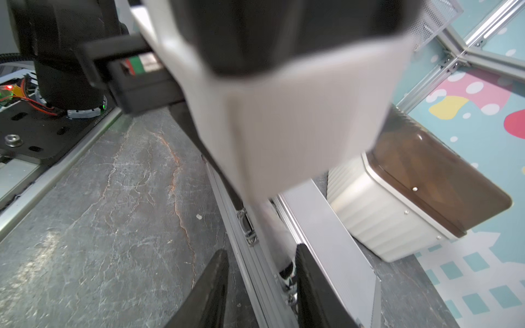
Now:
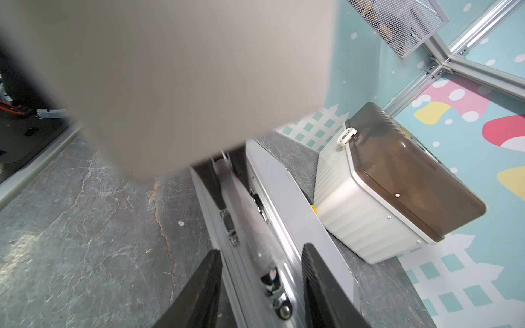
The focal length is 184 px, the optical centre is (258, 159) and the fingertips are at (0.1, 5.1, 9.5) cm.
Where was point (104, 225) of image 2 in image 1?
[129, 216]
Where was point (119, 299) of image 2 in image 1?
[145, 285]
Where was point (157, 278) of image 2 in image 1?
[178, 267]
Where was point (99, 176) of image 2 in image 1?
[122, 172]
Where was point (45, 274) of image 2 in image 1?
[79, 259]
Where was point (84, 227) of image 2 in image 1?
[111, 218]
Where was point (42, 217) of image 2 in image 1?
[74, 208]
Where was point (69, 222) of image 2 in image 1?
[98, 213]
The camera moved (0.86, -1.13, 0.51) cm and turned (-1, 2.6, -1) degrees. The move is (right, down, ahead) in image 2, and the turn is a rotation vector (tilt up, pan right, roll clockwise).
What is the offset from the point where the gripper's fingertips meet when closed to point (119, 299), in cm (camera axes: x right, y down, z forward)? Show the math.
In image 1: (145, 285)
Lens distortion: small
Without the rotation = (145, 285) rotated by (1, -2.6, 1) degrees = (132, 282)
Parallax in y = 282 - 299 = -17 px
Pixels from centre = 282 - 159 = 123 px
Depth = (focal length * move down - pixels from centre * move ahead) / parallax = (184 * (-1.13) - 123 * 0.51) / (-17) = (-207.92 - 62.73) / (-17) = -270.65 / (-17) = 15.9 cm
Right of the camera: about -12.1 cm
Down from the camera: about 11.3 cm
From the fingertips = (right, down, depth) - fingertips = (-12.1, 11.3, 15.9) - (0.1, 5.1, 9.5) = (-12.2, 6.2, 6.4) cm
Between the fingers? no
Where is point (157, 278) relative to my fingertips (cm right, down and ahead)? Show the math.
In image 1: (178, 267)
Lens distortion: small, but non-square pixels can throw off triangulation
Depth by eye: about 19.1 cm
Right of the camera: about -10.5 cm
Down from the camera: about 11.5 cm
From the fingertips = (right, down, depth) - fingertips = (-10.5, 11.5, 19.1) - (0.1, 5.1, 9.5) = (-10.6, 6.4, 9.6) cm
Between the fingers? no
